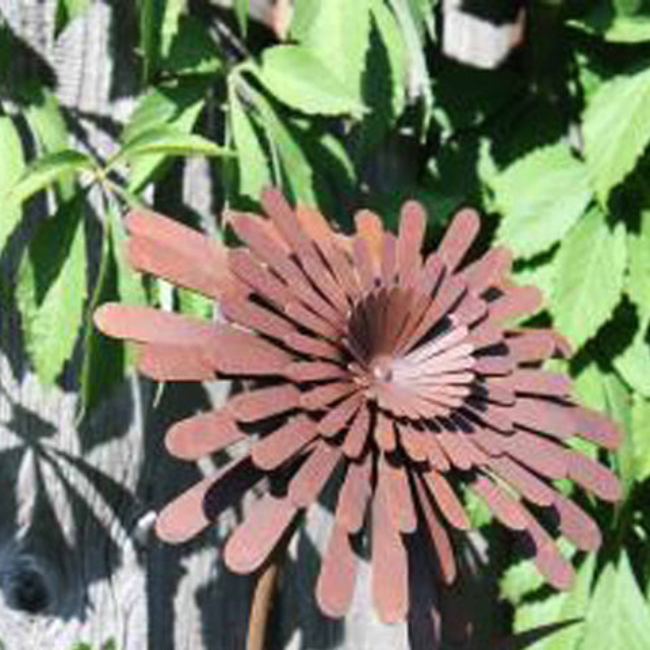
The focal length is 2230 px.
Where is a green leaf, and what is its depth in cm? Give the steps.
Location: (110, 287)
Edge pixels: (91, 412), (115, 206)
Apparent span = sqrt((115 - 91)^2 + (412 - 206)^2) = 207 px
Real span ≈ 9.9 cm
Distance = focal length * real span / apparent span = 2230 * 9.9 / 207 = 106.7 cm
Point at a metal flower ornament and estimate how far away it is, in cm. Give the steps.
Location: (364, 393)
Edge pixels: (129, 251), (616, 499)
Apparent span = sqrt((616 - 129)^2 + (499 - 251)^2) = 547 px
Real span ≈ 21.9 cm
Distance = focal length * real span / apparent span = 2230 * 21.9 / 547 = 89.3 cm
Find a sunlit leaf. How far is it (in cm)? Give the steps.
Location: (53, 289)
Edge pixels: (44, 382), (64, 203)
Apparent span = sqrt((64 - 44)^2 + (382 - 203)^2) = 180 px
Real span ≈ 8.5 cm
Distance = focal length * real span / apparent span = 2230 * 8.5 / 180 = 105.3 cm
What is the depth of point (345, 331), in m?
0.891
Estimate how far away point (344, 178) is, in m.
1.181
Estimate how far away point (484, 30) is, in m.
1.300
